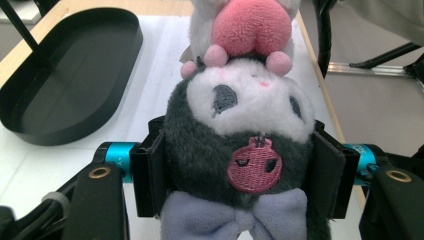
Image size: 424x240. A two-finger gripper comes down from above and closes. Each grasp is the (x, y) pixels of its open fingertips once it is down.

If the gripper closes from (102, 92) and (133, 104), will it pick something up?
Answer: Yes

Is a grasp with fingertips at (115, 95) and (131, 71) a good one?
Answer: No

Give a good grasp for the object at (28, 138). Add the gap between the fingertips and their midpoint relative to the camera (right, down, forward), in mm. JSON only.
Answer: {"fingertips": [[108, 81], [135, 100]], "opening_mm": 63, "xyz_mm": [-136, -44, 326]}

